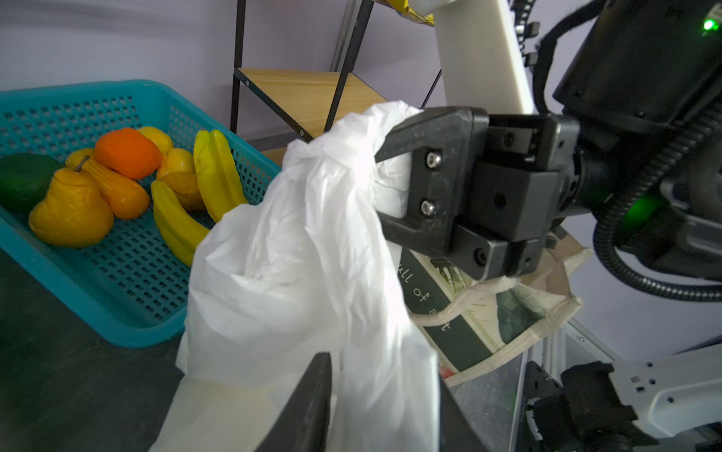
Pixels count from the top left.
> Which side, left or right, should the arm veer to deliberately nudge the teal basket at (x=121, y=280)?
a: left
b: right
a
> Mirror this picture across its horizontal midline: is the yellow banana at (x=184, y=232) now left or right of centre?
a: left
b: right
a
